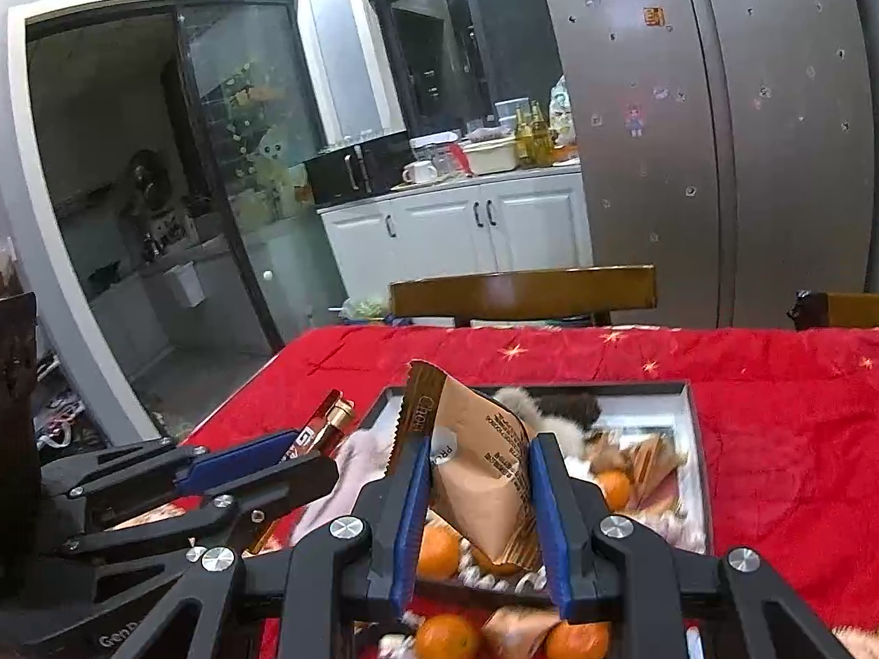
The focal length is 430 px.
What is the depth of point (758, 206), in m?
0.97
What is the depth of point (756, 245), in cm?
102.9
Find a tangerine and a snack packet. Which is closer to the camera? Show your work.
Tangerine: pixel (446, 643), depth ≈ 21.7 cm
Snack packet: pixel (478, 443), depth ≈ 11.0 cm
Depths: 11.0 < 21.7
Closer: snack packet
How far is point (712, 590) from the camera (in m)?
0.06
